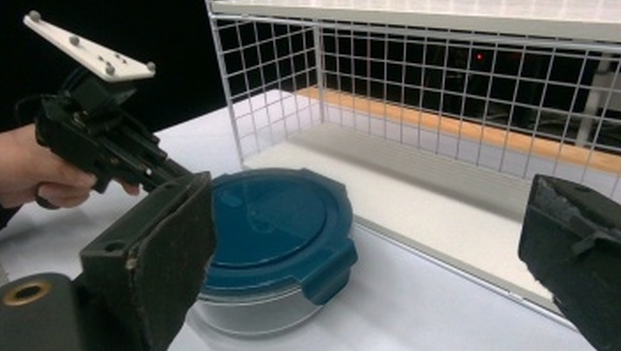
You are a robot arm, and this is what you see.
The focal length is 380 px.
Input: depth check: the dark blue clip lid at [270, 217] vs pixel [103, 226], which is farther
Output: Pixel [103, 226] is farther.
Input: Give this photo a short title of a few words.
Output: Lidded container beside a wire shelf
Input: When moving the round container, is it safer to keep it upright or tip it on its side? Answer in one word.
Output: Upright
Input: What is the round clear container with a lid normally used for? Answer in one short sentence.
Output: It is normally used to store food.
